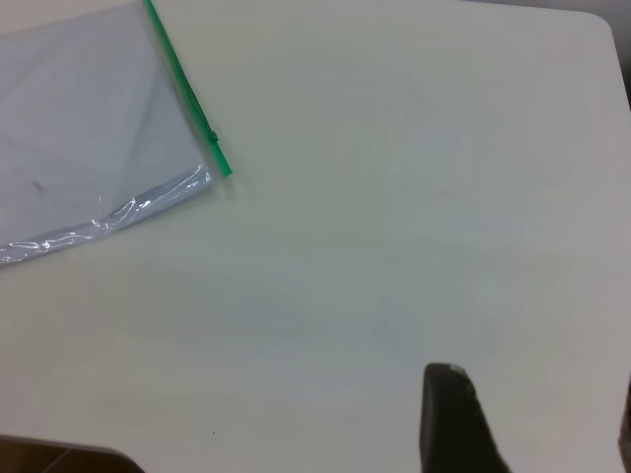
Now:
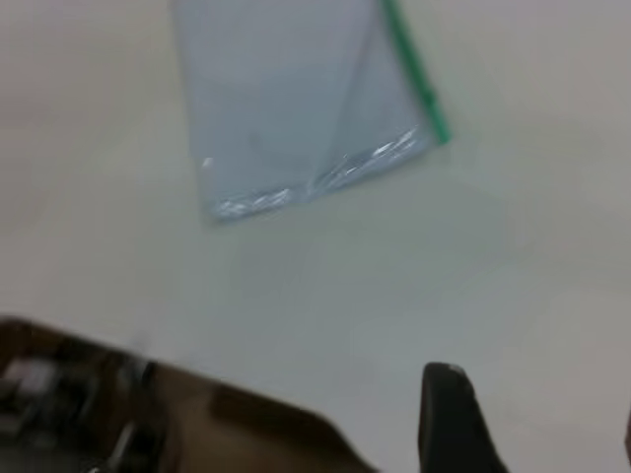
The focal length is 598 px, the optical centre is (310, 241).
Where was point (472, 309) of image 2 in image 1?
[262, 319]
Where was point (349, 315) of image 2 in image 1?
[145, 342]
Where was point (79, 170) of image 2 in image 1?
out of view
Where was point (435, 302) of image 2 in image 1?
[228, 317]
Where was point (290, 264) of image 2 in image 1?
[81, 301]
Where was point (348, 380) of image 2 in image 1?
[147, 405]
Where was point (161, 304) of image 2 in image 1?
out of view
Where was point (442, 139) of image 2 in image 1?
[224, 173]
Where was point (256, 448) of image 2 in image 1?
out of view
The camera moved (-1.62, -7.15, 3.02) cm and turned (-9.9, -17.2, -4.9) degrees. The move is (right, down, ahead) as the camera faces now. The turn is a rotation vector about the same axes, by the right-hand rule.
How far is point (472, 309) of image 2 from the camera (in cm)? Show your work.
Same point in image 1: (262, 319)
Lens distortion: small
Corrected for the turn = (262, 319) rotated by (9.9, 17.2, 4.9) degrees = (442, 218)
Disparity in y = 218 - 309 = -91 px
Pixels from centre = 218 - 241 = -23 px
Depth = (focal length × move down - pixels from centre × move ahead) / disparity = (598 × (-7.15) - (-23) × 3.02) / (-91) = (-4275.7 - (-69.46)) / (-91) = -4206.24 / (-91) = 46.2 cm
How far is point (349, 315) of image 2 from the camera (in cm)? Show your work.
Same point in image 1: (145, 342)
Lens distortion: small
Corrected for the turn = (145, 342) rotated by (9.9, 17.2, 4.9) degrees = (326, 229)
Disparity in y = 229 - 315 = -86 px
Pixels from centre = 229 - 241 = -12 px
Depth = (focal length × move down - pixels from centre × move ahead) / disparity = (598 × (-7.15) - (-12) × 3.02) / (-86) = (-4275.7 - (-36.24)) / (-86) = -4239.46 / (-86) = 49.3 cm
